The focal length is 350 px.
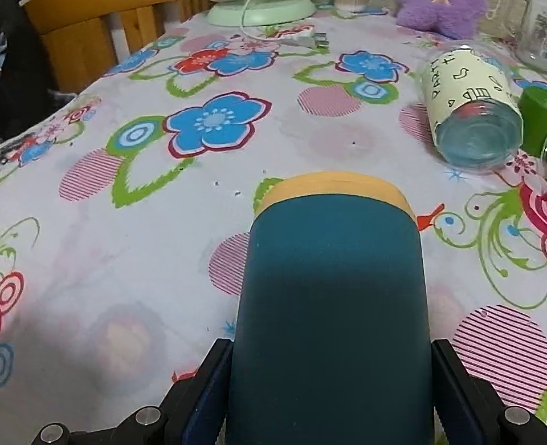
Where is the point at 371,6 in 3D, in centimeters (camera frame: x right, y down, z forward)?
(15.5, -38.8, 52.0)

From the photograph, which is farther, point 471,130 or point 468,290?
point 471,130

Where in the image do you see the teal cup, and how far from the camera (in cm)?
(329,344), 8.8 cm

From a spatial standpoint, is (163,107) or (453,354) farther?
(163,107)

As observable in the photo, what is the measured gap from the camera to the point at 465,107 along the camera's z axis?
174 millimetres

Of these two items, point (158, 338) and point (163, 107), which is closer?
point (158, 338)

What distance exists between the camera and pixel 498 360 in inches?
4.96

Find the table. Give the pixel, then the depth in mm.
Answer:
[106,219], 209 mm

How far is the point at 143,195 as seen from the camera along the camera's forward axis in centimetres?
22.0

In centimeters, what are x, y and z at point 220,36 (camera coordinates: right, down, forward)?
(-8.0, -25.3, 43.1)

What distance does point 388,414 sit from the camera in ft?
0.25

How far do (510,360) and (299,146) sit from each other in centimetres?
18.5

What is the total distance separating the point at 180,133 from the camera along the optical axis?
0.27 metres

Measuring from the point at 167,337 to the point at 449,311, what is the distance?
0.13 metres

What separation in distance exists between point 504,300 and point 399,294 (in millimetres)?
95

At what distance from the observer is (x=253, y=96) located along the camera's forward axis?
294 millimetres

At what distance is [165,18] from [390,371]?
0.79 metres

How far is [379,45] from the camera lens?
38.1 cm

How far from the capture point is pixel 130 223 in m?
0.20
